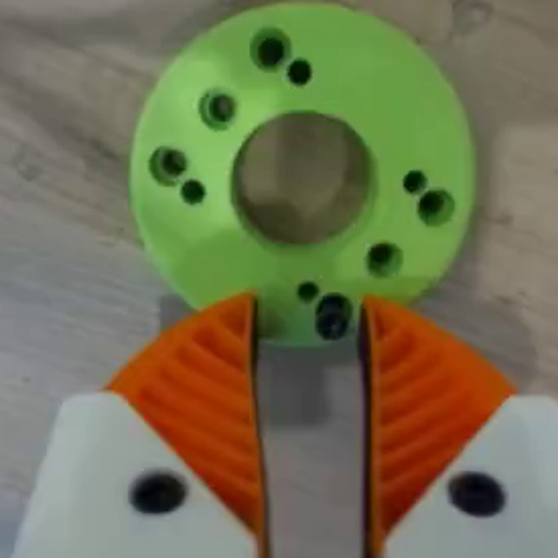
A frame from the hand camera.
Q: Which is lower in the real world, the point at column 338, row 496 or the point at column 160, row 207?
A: The point at column 338, row 496.
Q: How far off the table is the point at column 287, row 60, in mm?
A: 21 mm.
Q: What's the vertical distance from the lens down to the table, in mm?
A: 210 mm.
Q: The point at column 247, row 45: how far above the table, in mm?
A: 25 mm.
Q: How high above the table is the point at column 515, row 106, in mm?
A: 0 mm.
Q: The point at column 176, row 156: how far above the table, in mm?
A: 36 mm.
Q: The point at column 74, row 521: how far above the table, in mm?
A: 117 mm.
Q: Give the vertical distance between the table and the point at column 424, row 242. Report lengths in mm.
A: 35 mm.
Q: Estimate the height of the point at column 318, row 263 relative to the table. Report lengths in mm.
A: 43 mm.
